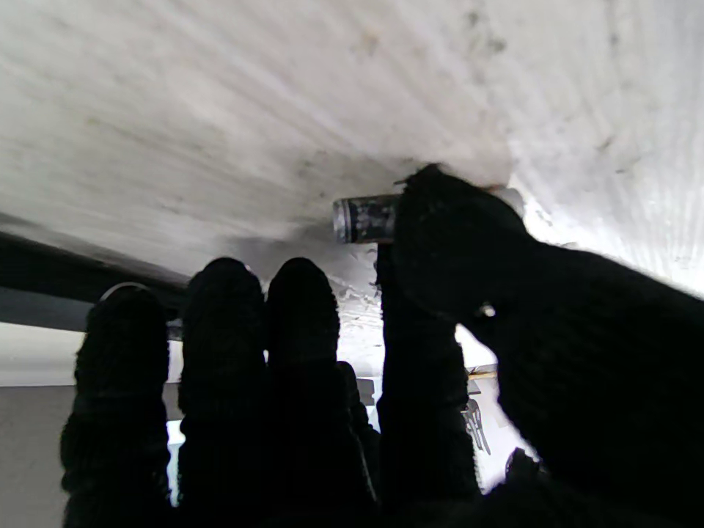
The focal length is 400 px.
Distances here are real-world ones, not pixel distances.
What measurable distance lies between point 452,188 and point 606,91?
28 millimetres

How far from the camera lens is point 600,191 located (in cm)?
10.5

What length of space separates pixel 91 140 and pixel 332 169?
4.2 cm

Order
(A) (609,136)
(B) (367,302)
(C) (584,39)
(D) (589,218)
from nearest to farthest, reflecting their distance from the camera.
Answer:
(C) (584,39)
(A) (609,136)
(D) (589,218)
(B) (367,302)

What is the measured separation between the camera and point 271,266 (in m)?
0.128

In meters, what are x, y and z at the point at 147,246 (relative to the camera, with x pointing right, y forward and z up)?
(-0.054, 0.102, 0.005)

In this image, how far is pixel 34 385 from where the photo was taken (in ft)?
1.206

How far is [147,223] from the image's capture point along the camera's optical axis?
0.296 ft

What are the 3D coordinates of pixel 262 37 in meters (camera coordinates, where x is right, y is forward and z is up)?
(-0.011, 0.049, 0.028)

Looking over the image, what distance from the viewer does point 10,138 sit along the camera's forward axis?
0.059 metres

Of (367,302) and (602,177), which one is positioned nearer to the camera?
(602,177)

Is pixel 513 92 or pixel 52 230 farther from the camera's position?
pixel 52 230

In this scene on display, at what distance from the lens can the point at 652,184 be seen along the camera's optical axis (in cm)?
10.4

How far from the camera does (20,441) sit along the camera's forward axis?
36.1cm

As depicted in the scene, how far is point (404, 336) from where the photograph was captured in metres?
0.103

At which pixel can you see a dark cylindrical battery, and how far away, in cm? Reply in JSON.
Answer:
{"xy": [364, 219], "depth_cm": 8.8}

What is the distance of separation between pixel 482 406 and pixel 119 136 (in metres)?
2.106

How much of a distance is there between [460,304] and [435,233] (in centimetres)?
1.3
